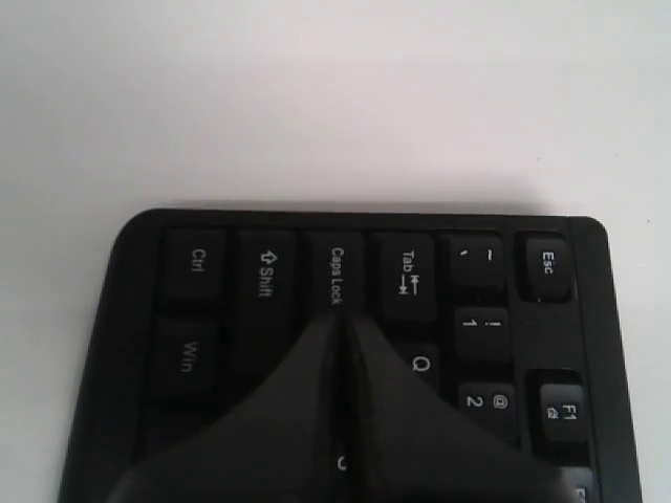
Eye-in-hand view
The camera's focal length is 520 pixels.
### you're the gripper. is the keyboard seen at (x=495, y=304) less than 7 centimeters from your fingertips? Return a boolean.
True

